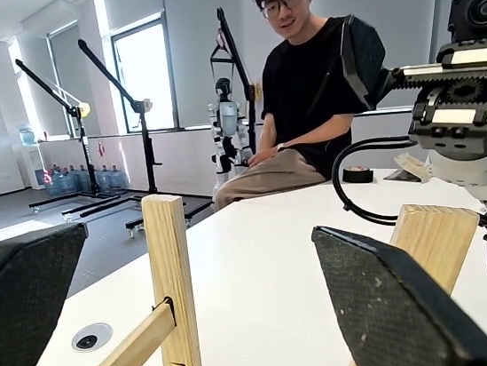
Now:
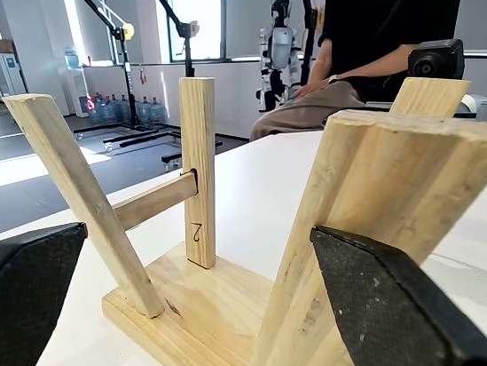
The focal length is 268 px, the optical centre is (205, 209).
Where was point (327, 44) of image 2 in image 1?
[270, 117]
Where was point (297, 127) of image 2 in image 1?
[256, 192]
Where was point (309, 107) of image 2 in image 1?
[263, 173]
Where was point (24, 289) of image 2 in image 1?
on the gripper
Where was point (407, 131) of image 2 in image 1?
moved
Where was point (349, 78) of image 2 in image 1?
[294, 146]
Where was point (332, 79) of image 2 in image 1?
[280, 147]
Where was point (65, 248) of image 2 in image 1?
on the gripper
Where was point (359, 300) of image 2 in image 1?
on the gripper
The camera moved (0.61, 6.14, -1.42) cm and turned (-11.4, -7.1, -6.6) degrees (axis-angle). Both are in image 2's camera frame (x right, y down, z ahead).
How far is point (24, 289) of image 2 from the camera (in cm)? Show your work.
Match in image 1: it moves with the camera, so can't triangulate
Estimated depth ~ 6.7 cm
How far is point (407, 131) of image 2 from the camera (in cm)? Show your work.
Match in image 1: it moved, so can't triangulate
Estimated depth ~ 7.0 cm
